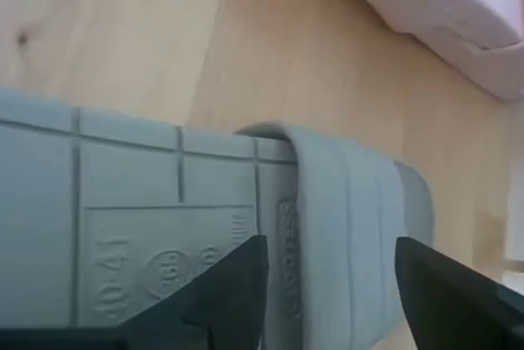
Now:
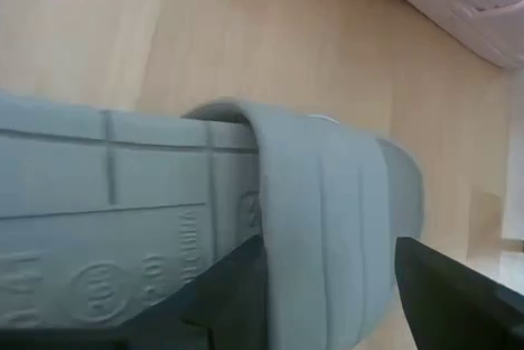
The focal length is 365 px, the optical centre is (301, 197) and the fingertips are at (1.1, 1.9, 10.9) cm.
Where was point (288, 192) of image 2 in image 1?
[321, 201]
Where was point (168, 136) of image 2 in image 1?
[225, 149]
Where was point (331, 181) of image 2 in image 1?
[356, 194]
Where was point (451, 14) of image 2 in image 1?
[458, 51]
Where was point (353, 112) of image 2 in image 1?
[370, 136]
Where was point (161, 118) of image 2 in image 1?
[220, 134]
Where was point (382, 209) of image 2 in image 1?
[401, 220]
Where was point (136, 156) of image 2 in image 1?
[200, 164]
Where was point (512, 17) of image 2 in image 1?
[512, 55]
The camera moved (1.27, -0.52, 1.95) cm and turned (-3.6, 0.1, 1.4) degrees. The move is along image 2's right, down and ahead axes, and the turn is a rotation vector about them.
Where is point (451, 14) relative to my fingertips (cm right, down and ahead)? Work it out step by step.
In image 1: (458, 51)
Lens distortion: small
With the camera's turn undone = (458, 51) rotated by (3.6, -0.1, -1.4) degrees = (458, 20)
Disparity in x = 458 - 451 = 7 px, too small to triangulate
Estimated depth: about 24.1 cm
Right of the camera: about 10.0 cm
Down from the camera: about -12.2 cm
From the fingertips = (right, down, depth) - fingertips = (10.0, -12.2, 24.1) - (1.1, 1.9, 10.9) = (8.9, -14.1, 13.2) cm
Between the fingers? no
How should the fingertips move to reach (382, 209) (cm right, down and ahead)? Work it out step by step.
In image 1: (401, 220)
Lens distortion: small
With the camera's turn undone = (401, 220) rotated by (3.6, -0.1, -1.4) degrees = (400, 195)
Disparity in x = 400 - 382 = 18 px
Pixels from centre = 400 - 301 = 99 px
Depth = (focal length * move right - pixels from centre * move ahead) / disparity = (365 * 1.27 - 99 * 1.95) / 18 = (463.55 - 193.05) / 18 = 270.5 / 18 = 15.0 cm
Right of the camera = (x - centre x) * depth / focal length = (382 - 301) * 15.0 / 365 = 3.3 cm
Down from the camera = (y - centre y) * depth / focal length = (209 - 197) * 15.0 / 365 = 0.5 cm
From the fingertips = (right, down, depth) - fingertips = (3.3, 0.5, 15.0) - (1.1, 1.9, 10.9) = (2.2, -1.4, 4.1) cm
Between the fingers? no
